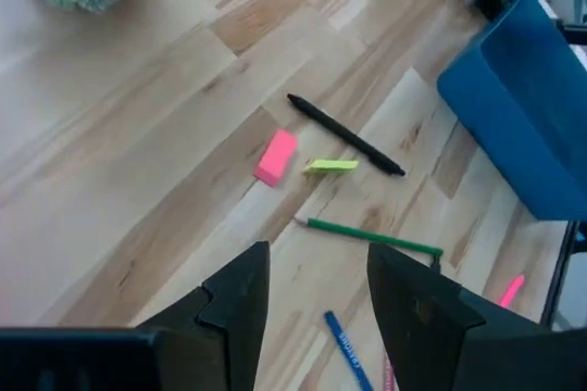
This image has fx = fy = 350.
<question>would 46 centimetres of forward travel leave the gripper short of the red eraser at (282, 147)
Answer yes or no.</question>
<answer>no</answer>
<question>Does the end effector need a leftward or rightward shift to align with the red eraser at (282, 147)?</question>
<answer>left</answer>
